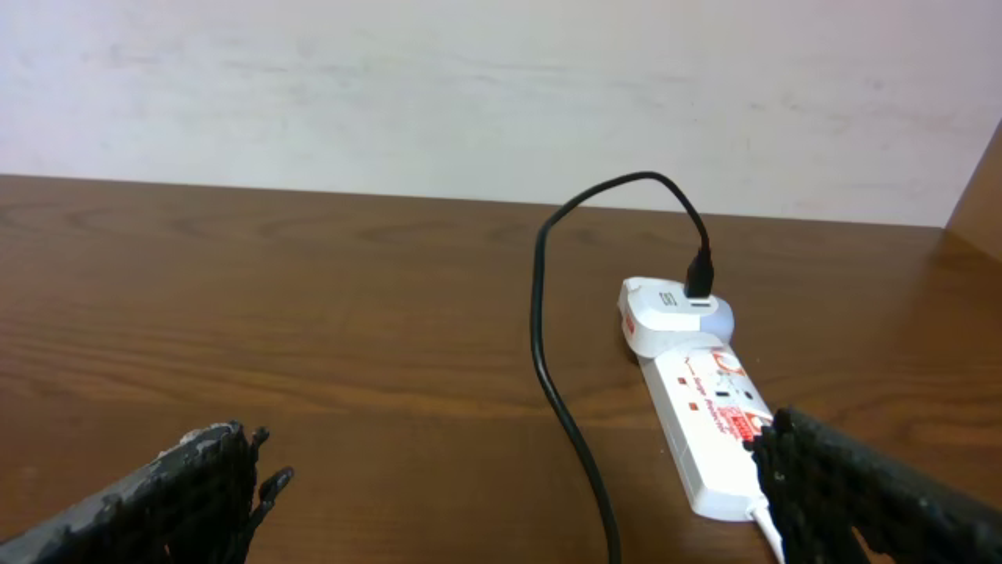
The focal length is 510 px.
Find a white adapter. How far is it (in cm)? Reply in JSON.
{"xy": [711, 408], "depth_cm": 30.0}
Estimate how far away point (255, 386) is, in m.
0.335
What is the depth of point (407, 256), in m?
0.492
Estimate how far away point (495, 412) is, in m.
0.324
